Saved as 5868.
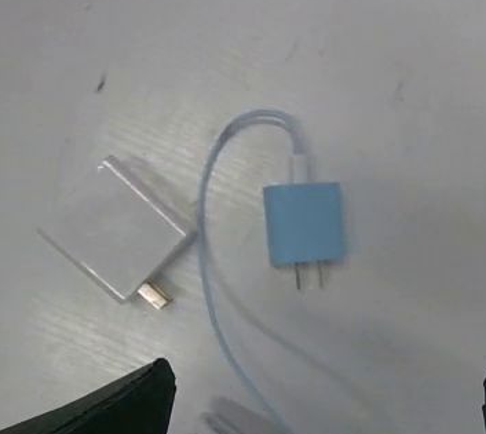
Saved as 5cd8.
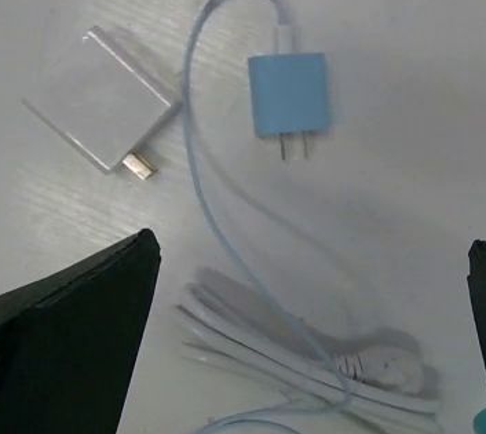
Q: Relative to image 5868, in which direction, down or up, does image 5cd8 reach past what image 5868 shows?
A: down
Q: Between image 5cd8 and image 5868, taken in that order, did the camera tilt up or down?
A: up
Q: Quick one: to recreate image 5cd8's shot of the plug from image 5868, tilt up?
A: no
